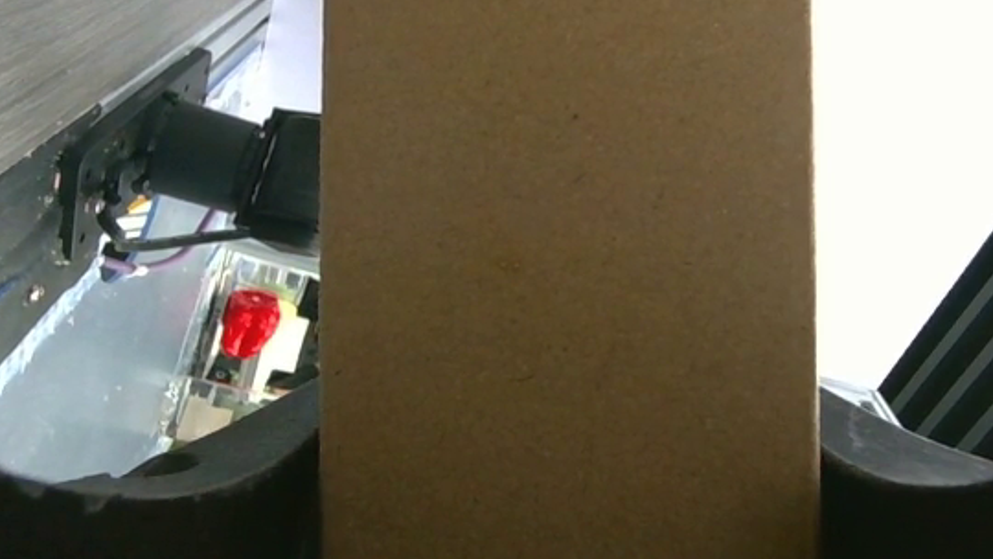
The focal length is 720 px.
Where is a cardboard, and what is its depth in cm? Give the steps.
Location: (570, 398)
Edge pixels: (324, 230), (811, 230)
Size in the image = 811 - 324 = 487 px
True size ~ 5.0 cm
Depth = focal length * true size / size in the image = 720 * 5.0 / 487 = 7.4 cm
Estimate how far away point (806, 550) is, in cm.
7.4
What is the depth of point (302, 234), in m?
0.445
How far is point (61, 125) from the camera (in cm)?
34.7
